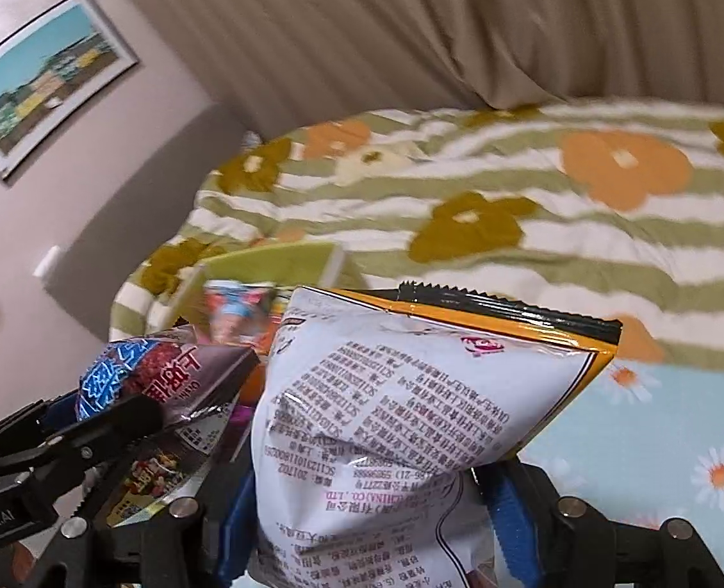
The range from the camera to the white bag @ (x=405, y=405) is 78 millimetres.
The spot at (x=434, y=61) has a depth from the camera of 1156 millimetres.
The distance between the camera and the spot at (x=396, y=57) comes out to 1191 millimetres.
The spot at (x=153, y=270) appears at a camera distance of 1099 millimetres.
Seen from the camera, the spot at (x=50, y=472) lies at a depth of 97 millimetres.
For the spot at (x=377, y=57) versus the spot at (x=334, y=100), closer to the camera is the spot at (x=377, y=57).
The image puts the spot at (x=582, y=225) at a depth of 629 millimetres.
The real-world distance between the spot at (x=153, y=270) and the spot at (x=396, y=57) is approximately 1063 millimetres.
